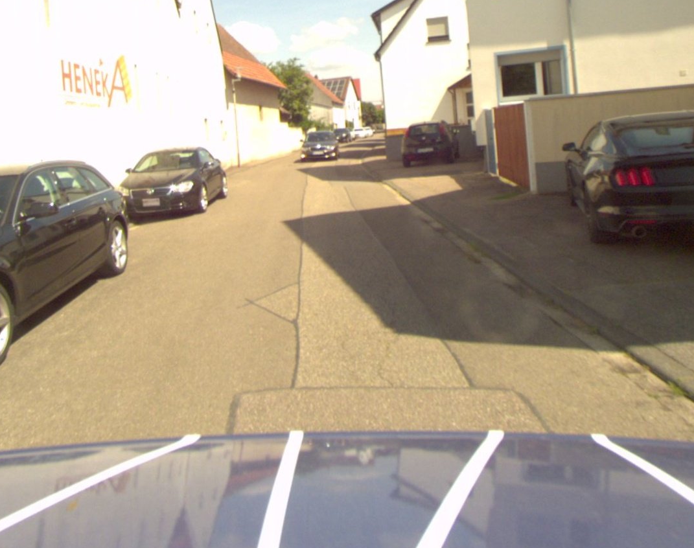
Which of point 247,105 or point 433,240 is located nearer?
point 433,240

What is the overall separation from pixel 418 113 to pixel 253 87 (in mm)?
10636

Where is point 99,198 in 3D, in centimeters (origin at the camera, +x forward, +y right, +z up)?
(679, -296, 88)

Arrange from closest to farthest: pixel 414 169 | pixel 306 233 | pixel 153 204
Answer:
pixel 306 233 → pixel 153 204 → pixel 414 169

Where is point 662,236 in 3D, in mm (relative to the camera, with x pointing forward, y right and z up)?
(5787, 2894, 390)

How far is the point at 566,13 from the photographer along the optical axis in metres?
14.1

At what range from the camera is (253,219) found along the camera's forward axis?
1124 centimetres

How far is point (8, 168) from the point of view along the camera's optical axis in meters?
8.17

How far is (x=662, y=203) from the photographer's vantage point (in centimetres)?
563

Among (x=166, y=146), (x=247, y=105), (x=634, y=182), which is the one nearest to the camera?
(x=634, y=182)

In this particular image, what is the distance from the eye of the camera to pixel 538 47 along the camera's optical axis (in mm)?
14444

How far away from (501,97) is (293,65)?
35.5m

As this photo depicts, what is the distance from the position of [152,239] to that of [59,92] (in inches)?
124

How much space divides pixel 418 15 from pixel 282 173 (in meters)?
10.8

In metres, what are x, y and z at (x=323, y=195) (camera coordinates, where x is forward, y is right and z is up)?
(14.11, -0.58, 1.90)

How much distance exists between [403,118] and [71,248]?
23.9 meters

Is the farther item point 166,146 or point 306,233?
point 166,146

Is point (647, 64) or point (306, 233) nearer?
point (306, 233)

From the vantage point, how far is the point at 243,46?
1488 inches

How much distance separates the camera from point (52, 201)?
5584 millimetres

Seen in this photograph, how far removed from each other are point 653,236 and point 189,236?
22.9ft

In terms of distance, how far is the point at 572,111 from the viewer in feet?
34.0

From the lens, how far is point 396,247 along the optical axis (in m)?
8.21
